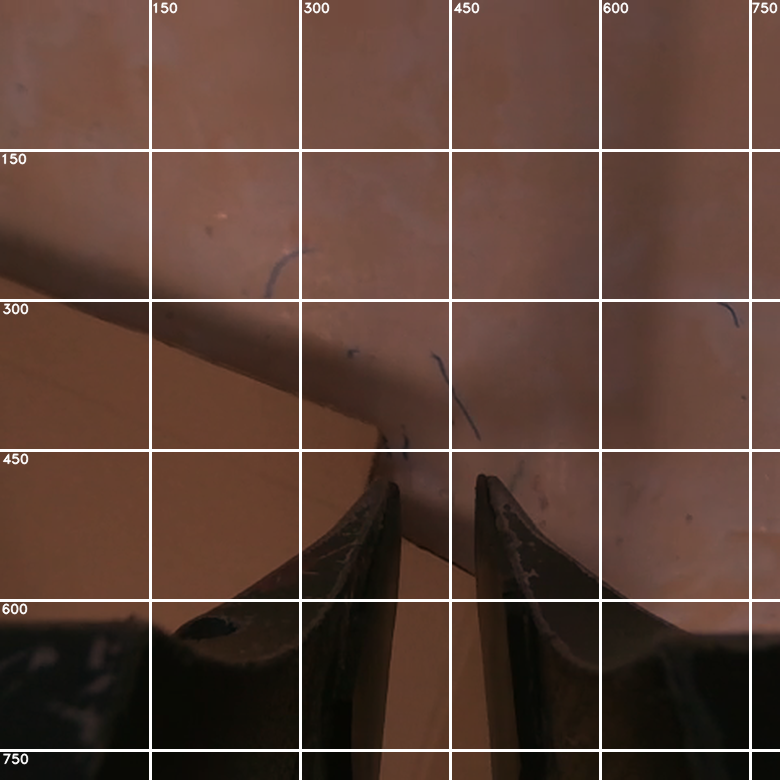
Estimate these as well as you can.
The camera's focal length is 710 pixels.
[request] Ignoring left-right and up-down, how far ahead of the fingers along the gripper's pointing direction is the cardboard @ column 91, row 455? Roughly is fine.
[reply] 42 mm.
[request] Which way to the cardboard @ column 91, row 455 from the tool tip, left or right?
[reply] Left.
